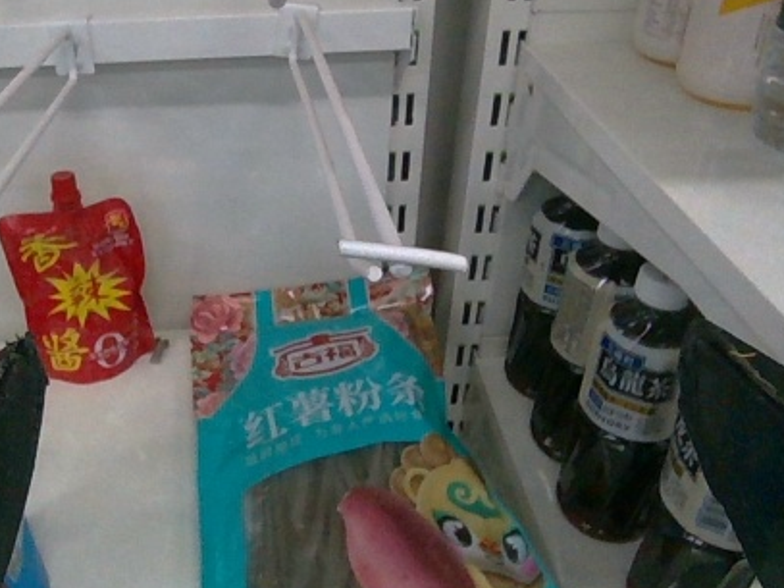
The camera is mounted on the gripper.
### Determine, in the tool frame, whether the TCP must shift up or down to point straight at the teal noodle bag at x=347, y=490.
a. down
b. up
a.

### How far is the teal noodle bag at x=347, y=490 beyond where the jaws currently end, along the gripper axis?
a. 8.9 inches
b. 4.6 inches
a.

